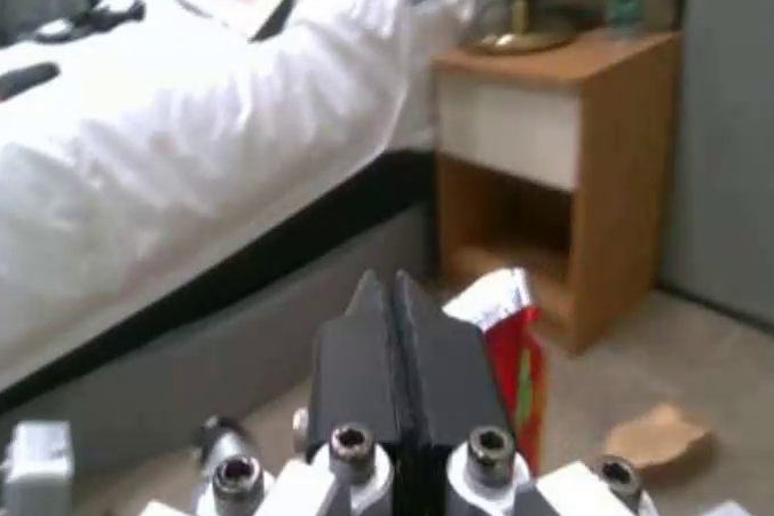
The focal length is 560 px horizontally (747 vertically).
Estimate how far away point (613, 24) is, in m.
1.11
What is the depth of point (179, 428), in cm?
113.5
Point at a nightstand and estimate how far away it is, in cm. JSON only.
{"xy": [557, 136], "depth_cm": 104.7}
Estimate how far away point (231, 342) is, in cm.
114.3
